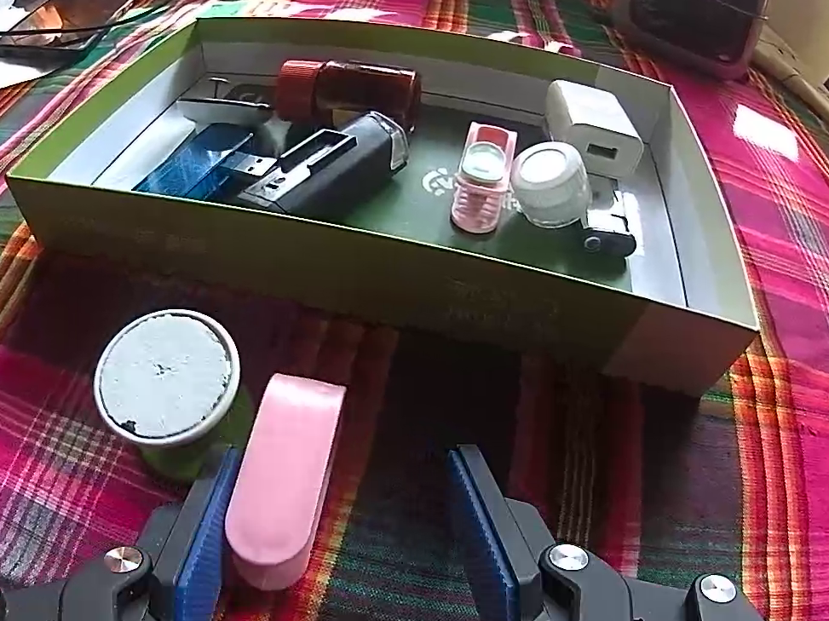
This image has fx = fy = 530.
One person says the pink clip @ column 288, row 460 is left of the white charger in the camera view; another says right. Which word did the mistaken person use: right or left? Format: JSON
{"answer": "right"}
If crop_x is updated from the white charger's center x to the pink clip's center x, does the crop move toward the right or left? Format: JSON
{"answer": "left"}
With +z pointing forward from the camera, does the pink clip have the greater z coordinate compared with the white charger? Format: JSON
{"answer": "no"}
